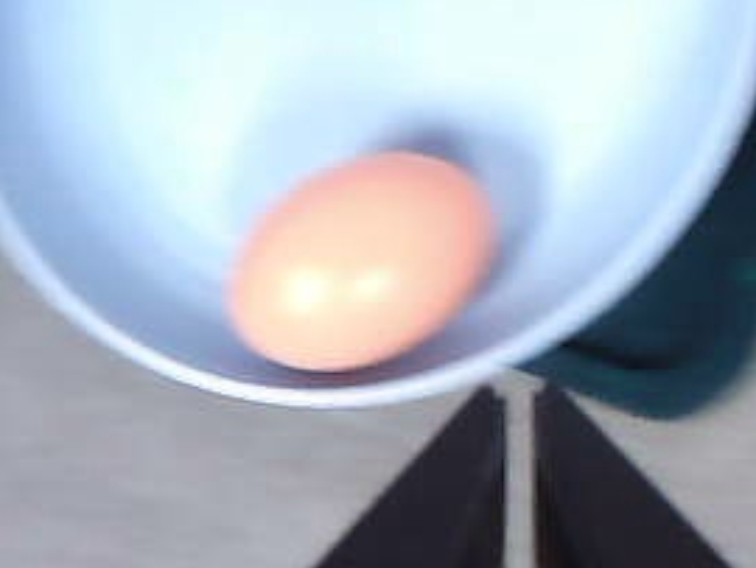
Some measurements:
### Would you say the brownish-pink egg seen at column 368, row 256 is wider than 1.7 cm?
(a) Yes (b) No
a

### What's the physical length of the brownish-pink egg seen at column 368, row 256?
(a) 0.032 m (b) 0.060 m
b

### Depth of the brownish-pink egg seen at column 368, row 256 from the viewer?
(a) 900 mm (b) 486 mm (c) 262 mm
c

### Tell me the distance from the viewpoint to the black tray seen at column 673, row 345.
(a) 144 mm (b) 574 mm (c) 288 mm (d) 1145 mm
c

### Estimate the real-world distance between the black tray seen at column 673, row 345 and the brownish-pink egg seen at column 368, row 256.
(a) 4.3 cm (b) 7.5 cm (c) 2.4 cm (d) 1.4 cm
b

